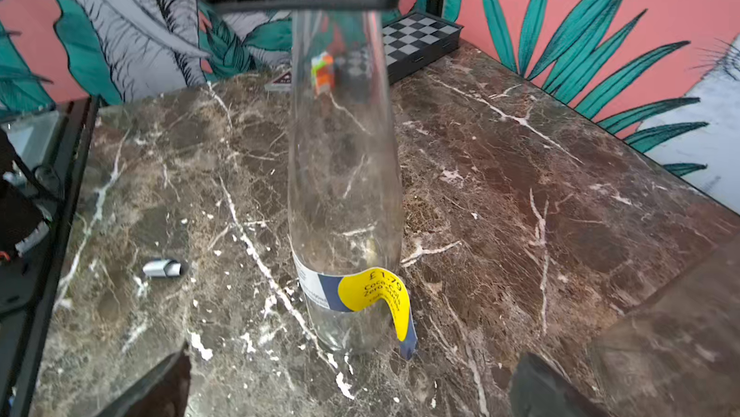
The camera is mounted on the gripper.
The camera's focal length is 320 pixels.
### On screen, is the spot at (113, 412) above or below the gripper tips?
Below.

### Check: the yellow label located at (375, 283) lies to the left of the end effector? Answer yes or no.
No.

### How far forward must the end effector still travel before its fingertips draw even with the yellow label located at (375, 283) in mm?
75 mm.

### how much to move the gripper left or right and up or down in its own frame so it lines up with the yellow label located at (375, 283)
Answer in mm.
Right by 14 mm, then down by 38 mm.

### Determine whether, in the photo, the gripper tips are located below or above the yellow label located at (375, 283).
Below.

